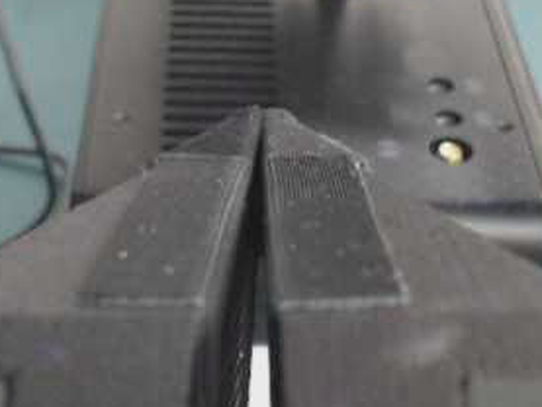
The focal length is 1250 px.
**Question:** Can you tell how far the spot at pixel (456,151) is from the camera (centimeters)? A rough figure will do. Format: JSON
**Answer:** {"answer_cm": 31}

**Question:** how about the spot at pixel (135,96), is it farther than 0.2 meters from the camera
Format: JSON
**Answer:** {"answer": true}

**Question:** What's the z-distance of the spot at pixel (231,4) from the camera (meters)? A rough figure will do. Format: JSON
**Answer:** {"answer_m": 0.36}

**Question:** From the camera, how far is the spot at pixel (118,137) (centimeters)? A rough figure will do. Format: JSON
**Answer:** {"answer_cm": 31}

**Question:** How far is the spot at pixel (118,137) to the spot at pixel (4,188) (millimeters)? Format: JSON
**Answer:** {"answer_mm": 308}

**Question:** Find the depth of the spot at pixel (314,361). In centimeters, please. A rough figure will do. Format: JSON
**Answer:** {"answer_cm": 8}

